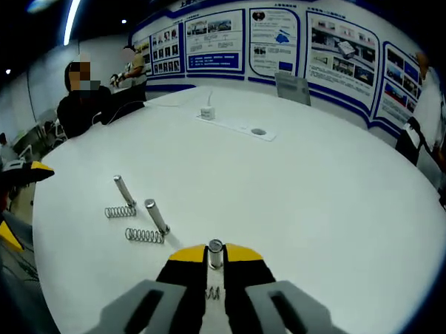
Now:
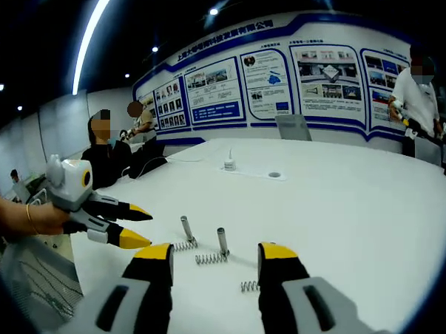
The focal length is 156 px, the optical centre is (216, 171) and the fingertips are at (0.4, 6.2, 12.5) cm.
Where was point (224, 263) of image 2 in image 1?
[160, 244]
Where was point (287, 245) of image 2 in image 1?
[252, 245]
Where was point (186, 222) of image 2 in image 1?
[120, 182]
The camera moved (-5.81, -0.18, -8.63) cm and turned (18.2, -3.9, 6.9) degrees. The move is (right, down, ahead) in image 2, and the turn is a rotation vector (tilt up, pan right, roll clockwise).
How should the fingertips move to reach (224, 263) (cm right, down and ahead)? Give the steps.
In image 1: (160, 244)
Lens distortion: significant, but it mostly cancels in the depth
Without the rotation = (160, 244) rotated by (-18.2, 3.9, -6.9) degrees = (174, 323)
Disparity in y = 323 - 263 = 60 px
Pixels from centre = 323 - 171 = 152 px
Depth = (focal length * move down - pixels from centre * move ahead) / disparity = (156 * (-0.18) - 152 * (-8.63)) / 60 = (-28.08 - (-1311.76)) / 60 = 1283.68 / 60 = 21.4 cm
Right of the camera: about 1.2 cm
Down from the camera: about 14.5 cm
Offset = (right, down, depth) - fingertips = (1.2, 14.5, 21.4) - (0.4, 6.2, 12.5) = (0.8, 8.3, 8.9) cm
Would the fingertips close on that exact spot? no
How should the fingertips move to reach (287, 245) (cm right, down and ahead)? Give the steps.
In image 1: (252, 245)
Lens distortion: too large to triangulate
Depth: about 22.9 cm
Right of the camera: about 12.3 cm
Down from the camera: about 12.9 cm
Offset = (right, down, depth) - fingertips = (12.3, 12.9, 22.9) - (0.4, 6.2, 12.5) = (11.9, 6.7, 10.4) cm
Would the fingertips close on that exact spot? no
